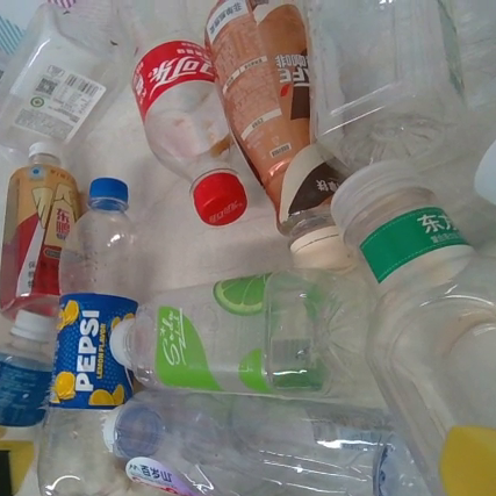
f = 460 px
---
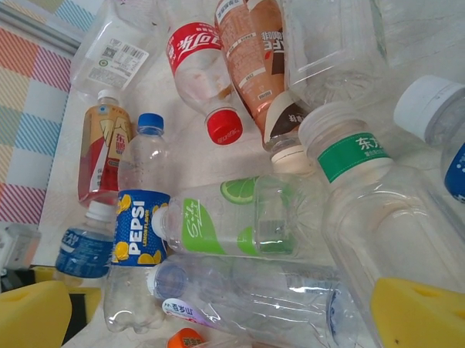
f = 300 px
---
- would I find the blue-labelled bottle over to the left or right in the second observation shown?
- Left
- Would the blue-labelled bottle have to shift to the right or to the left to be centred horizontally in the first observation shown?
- Right
